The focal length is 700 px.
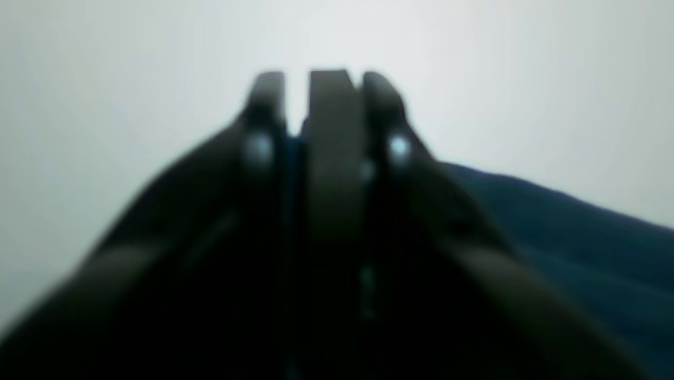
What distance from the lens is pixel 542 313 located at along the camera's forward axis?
0.243ft

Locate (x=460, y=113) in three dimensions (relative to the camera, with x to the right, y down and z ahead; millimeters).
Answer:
(32, -20, 184)

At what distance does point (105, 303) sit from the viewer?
0.233ft

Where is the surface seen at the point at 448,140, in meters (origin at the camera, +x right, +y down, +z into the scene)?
(0.028, -0.013, 0.182)

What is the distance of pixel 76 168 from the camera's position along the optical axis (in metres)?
0.176

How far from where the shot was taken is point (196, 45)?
188 millimetres

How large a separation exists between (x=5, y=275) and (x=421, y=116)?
0.363ft

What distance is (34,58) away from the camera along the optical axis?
0.185m

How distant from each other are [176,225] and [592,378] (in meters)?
0.049

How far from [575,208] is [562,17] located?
0.182 feet

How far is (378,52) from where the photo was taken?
189 millimetres

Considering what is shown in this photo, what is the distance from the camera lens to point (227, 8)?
19.2cm

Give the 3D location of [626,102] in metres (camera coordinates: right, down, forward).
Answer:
(0.075, -0.023, 0.186)

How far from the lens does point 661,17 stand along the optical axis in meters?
0.195

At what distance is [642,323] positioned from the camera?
16.1cm
